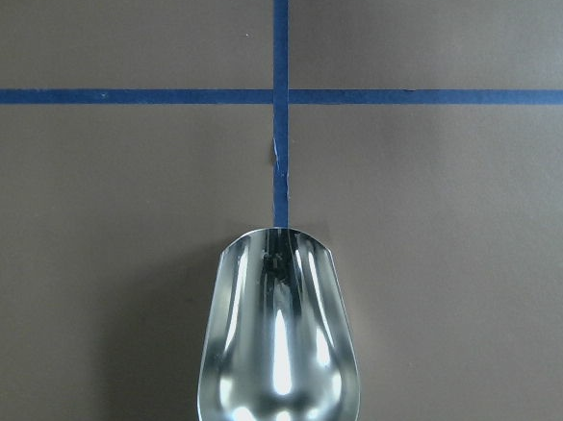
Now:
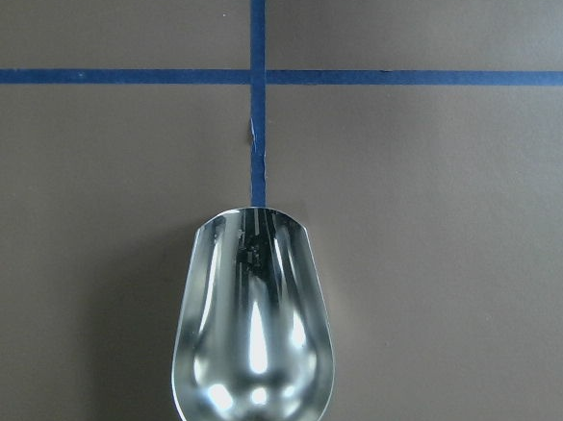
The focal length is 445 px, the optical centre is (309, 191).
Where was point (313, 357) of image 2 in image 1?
[337, 378]
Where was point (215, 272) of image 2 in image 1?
[239, 293]
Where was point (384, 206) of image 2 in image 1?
[407, 226]
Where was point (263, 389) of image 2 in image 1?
[286, 412]
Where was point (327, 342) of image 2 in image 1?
[352, 363]
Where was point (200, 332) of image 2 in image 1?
[225, 354]
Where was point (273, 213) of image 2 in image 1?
[296, 234]
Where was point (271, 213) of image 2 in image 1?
[295, 234]
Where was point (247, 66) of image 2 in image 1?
[270, 86]
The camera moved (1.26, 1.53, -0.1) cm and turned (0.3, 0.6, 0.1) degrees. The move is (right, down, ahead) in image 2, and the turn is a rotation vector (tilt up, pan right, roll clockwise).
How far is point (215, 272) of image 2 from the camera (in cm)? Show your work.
In image 1: (239, 293)
Lens distortion: small
With the camera's turn undone = (239, 293) rotated by (-0.3, -0.6, -0.1) degrees = (234, 296)
Disparity in y = 296 - 272 = 24 px
Pixels from centre = 296 - 191 = 105 px
Depth = (focal length × move down - pixels from centre × move ahead) / disparity = (445 × 1.53 - 105 × (-0.1)) / 24 = (680.85 - (-10.5)) / 24 = 691.35 / 24 = 28.8 cm
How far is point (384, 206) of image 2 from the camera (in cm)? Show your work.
In image 1: (407, 226)
Lens distortion: small
With the camera's turn undone = (407, 226) rotated by (-0.3, -0.6, -0.1) degrees = (402, 228)
Disparity in y = 228 - 206 = 22 px
Pixels from centre = 228 - 191 = 37 px
Depth = (focal length × move down - pixels from centre × move ahead) / disparity = (445 × 1.53 - 37 × (-0.1)) / 22 = (680.85 - (-3.7)) / 22 = 684.55 / 22 = 31.1 cm
